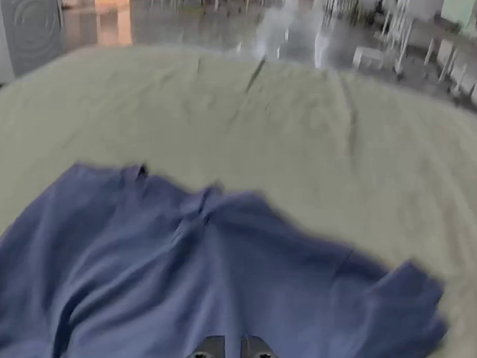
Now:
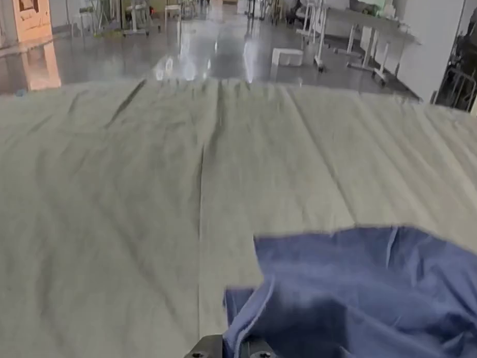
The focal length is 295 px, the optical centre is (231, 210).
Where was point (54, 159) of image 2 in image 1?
[204, 110]
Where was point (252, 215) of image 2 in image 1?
[409, 197]
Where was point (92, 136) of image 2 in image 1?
[238, 97]
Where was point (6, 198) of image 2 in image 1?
[159, 136]
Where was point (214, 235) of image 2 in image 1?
[385, 207]
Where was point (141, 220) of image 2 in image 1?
[319, 182]
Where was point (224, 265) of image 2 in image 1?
[399, 233]
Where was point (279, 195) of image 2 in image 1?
[425, 185]
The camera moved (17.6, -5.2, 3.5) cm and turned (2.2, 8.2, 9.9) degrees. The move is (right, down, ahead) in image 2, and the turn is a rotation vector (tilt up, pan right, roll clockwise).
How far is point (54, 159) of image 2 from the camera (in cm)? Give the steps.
In image 1: (204, 110)
Lens distortion: too large to triangulate
Estimated depth ≈ 48.2 cm
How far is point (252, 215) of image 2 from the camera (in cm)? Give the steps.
In image 1: (409, 197)
Lens distortion: too large to triangulate
Estimated depth ≈ 39.5 cm
